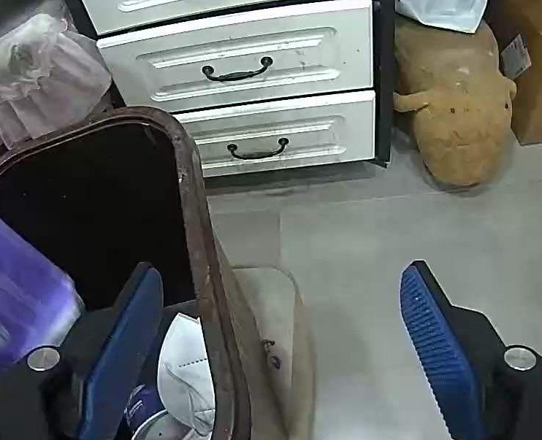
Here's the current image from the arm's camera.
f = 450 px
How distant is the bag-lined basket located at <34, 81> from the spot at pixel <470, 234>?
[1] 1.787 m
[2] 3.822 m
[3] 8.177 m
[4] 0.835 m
[4]
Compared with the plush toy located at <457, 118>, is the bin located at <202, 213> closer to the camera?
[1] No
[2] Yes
[2]
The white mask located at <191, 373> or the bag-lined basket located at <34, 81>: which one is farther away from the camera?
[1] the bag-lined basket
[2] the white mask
[1]
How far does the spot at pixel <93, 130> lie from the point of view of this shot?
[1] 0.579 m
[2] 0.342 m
[2]
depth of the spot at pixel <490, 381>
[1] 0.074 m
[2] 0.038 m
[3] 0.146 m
[1]
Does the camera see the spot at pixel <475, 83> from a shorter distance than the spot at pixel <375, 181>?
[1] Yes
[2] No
[1]
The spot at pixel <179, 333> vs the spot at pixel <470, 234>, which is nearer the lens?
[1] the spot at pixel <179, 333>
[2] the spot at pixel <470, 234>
[1]
